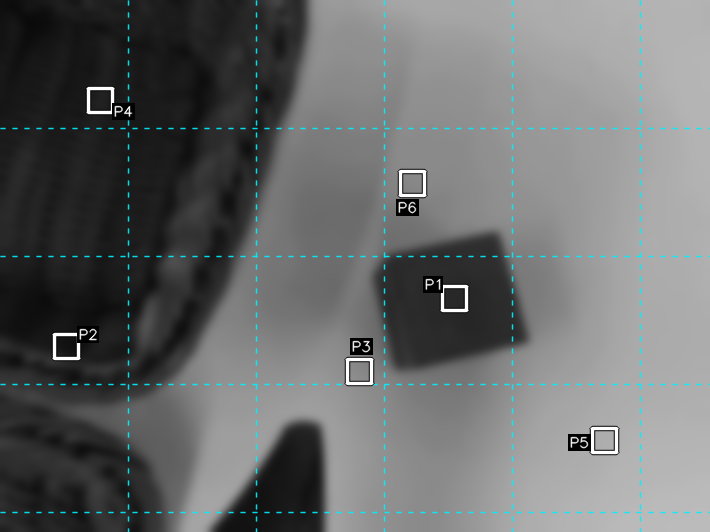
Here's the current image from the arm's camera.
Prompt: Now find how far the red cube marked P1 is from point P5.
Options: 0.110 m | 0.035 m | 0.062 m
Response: 0.110 m

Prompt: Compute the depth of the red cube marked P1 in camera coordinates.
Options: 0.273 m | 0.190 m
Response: 0.273 m

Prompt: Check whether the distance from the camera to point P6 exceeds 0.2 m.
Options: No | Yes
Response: Yes

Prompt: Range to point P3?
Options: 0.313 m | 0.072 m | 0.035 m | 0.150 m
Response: 0.313 m

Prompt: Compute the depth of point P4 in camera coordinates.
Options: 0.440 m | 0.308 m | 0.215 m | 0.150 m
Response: 0.308 m

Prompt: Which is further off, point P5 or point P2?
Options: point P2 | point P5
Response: point P5

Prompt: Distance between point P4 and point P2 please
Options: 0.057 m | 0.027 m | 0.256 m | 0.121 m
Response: 0.121 m

